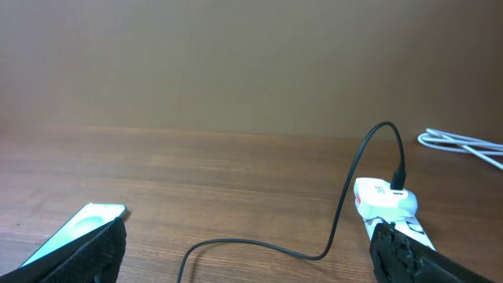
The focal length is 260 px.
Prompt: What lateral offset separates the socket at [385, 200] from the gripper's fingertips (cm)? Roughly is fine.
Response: Right 17 centimeters.

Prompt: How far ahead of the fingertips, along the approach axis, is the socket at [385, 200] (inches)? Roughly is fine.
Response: 8 inches.

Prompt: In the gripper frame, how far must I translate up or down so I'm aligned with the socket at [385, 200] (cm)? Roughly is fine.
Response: Down 13 centimeters.

